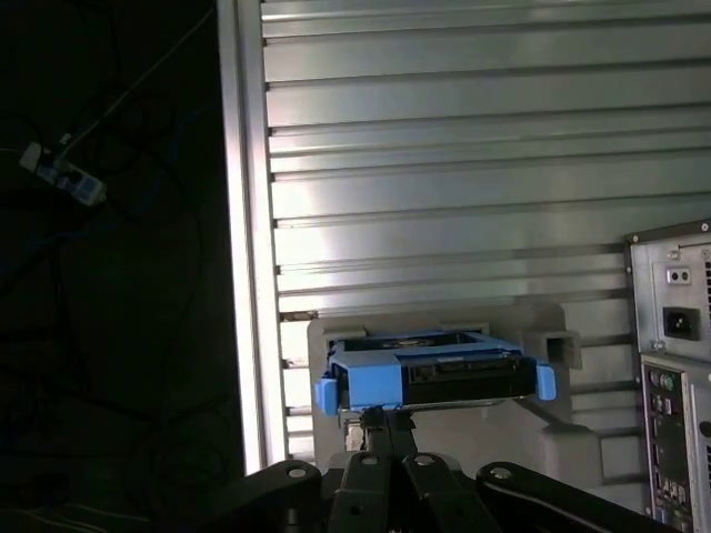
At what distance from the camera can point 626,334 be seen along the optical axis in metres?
0.374

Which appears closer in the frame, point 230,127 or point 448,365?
point 448,365

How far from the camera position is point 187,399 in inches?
45.72

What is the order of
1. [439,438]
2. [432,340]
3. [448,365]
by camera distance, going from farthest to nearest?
[439,438] > [432,340] > [448,365]

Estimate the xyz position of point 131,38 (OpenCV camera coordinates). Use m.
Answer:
(-0.615, -0.642, 1.194)

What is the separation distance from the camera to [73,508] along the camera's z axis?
1149 millimetres

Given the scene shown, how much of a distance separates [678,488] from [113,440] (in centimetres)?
124.1

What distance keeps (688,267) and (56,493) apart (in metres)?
1.448

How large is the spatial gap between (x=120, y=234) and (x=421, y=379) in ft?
3.828

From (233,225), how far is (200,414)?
947 millimetres

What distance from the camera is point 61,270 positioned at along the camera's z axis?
1152mm

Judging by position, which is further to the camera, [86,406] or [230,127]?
[86,406]

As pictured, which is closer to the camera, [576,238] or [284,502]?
[284,502]

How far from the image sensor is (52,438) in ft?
3.758

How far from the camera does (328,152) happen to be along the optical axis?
0.374m

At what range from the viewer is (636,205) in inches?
14.88

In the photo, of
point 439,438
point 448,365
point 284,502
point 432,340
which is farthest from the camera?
point 439,438

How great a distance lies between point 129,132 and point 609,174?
1.193 metres

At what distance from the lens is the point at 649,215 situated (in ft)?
1.239

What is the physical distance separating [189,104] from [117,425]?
0.883 metres

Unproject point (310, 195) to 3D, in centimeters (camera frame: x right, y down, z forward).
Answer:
(-3.8, -6.4, 37.3)

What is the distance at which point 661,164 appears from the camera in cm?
38.0

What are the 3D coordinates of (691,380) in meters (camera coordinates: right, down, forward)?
(0.239, 0.077, 0.310)
